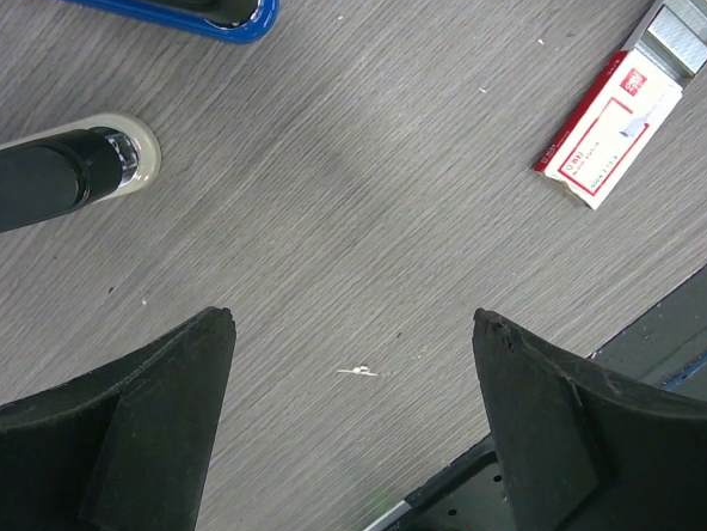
which one closer to camera, pixel (585, 495) or pixel (505, 146)? pixel (585, 495)
Distance, the box located at (608, 138) to pixel (505, 146)? Roughly is fine. 50 mm
Quick one: depth of the box located at (608, 138)? Roughly is fine. 228 mm
Is pixel (73, 244) less than 600 mm out from the lens? True or false? true
From where this photo was taken, how far away is pixel (520, 72)? Roughly is fine. 223 mm
Looking at this photo, what's the depth of pixel (523, 150)? Roughly is fine. 238 mm
What's the distance between pixel (626, 117) and pixel (523, 150)? Roughly is fine. 50 mm
